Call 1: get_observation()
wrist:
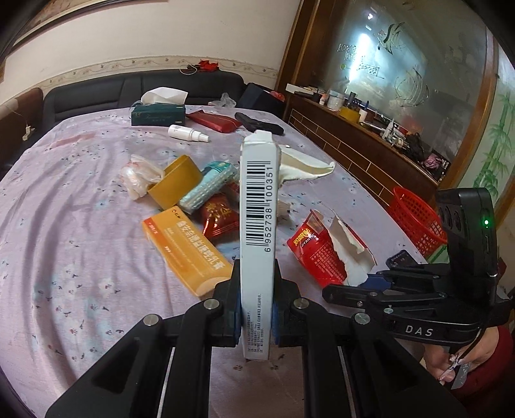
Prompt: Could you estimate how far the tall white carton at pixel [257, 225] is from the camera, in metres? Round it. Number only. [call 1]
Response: 0.07

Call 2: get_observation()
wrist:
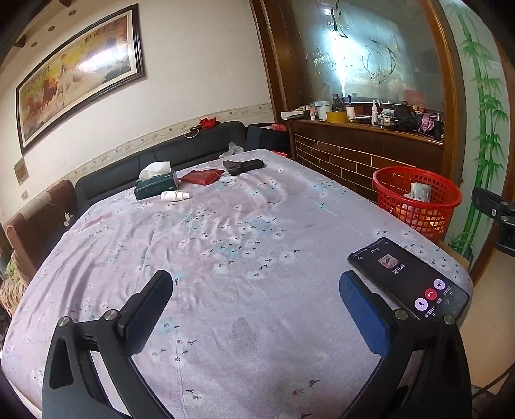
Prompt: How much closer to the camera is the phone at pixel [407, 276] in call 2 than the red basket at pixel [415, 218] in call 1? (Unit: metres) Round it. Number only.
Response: 0.14

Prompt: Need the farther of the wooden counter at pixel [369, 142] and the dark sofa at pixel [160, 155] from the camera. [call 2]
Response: dark sofa

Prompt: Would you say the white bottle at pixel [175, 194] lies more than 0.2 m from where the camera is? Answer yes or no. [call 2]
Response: Yes

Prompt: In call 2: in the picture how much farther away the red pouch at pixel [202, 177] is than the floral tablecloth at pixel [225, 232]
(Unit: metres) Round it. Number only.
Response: 0.27

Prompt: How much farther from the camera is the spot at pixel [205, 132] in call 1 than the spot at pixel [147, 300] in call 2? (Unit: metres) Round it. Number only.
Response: 0.37

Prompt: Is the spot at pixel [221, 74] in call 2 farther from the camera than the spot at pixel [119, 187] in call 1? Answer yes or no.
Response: Yes

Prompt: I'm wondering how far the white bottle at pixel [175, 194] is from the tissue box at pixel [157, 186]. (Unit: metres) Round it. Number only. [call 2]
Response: 0.12

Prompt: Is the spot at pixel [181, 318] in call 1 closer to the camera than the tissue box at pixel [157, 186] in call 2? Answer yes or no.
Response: Yes

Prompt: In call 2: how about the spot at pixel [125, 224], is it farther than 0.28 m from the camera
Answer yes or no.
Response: Yes

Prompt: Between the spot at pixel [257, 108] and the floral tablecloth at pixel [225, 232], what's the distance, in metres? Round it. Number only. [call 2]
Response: 1.78

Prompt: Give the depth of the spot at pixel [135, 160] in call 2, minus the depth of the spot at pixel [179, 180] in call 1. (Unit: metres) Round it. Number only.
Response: 1.25

